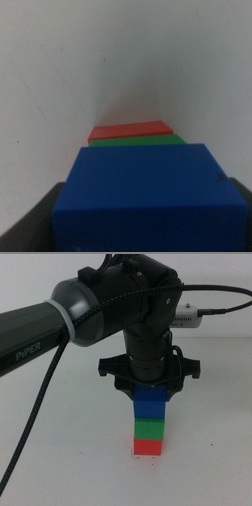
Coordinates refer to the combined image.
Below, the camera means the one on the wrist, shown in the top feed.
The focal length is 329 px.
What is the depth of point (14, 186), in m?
0.233
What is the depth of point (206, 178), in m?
0.115
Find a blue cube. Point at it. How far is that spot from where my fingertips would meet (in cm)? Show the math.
Where the fingertips would meet: pixel (150, 201), depth ≈ 11.9 cm
Blue cube: pixel (148, 194), depth ≈ 10.2 cm
Forward = object depth - fingertip depth = 10.2 - 11.9 = -1.7 cm
Right of the fingertips ≈ -0.1 cm
Down from the fingertips ≈ -0.6 cm
Total distance = sqrt(forward^2 + right^2 + down^2) = sqrt((-1.7)^2 + (-0.1)^2 + (-0.6)^2) = 1.8 cm
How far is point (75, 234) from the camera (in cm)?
9.4
